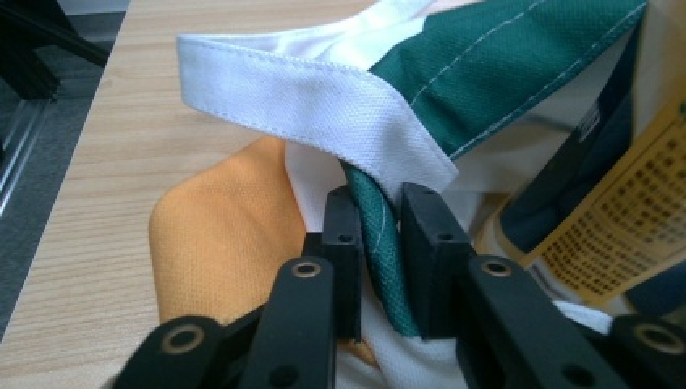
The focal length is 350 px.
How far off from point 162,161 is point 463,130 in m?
0.15

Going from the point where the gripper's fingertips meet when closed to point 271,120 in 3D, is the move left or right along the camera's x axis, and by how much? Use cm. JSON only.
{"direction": "left", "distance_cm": 2.6}

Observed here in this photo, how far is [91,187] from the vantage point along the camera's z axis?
0.17 m

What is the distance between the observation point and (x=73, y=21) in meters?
1.20

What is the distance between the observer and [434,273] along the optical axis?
2.93 inches

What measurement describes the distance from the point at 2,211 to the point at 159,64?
3.204 feet

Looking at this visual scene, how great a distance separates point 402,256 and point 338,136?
3.5 cm

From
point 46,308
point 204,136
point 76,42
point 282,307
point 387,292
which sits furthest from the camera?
point 76,42

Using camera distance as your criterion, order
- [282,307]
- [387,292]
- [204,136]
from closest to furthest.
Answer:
[282,307] < [387,292] < [204,136]

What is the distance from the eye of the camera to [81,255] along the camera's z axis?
0.15 metres

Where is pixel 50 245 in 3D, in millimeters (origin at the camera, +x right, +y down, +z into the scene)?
(-129, 22, 154)

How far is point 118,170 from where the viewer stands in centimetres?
17.6

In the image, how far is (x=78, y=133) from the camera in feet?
3.31

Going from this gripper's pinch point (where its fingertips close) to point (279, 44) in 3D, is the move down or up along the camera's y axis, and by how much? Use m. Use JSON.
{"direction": "up", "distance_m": 0.081}

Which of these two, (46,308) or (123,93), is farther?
(123,93)

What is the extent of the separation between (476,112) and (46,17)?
129.9 cm

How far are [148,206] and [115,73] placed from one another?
10.8 centimetres

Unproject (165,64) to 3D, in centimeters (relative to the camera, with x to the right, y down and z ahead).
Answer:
(-11.4, -8.3, 22.3)

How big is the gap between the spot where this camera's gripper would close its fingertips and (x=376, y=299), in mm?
37

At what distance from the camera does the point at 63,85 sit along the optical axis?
1.11 m

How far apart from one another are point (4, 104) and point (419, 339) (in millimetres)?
1426

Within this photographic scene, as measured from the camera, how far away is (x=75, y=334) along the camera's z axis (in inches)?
5.28

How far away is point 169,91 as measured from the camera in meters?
0.21

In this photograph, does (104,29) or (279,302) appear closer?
(279,302)

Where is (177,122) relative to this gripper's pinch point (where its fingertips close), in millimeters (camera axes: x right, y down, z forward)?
(-97, -35, 87)

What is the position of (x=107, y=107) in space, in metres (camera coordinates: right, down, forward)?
(-0.136, -0.050, 0.200)
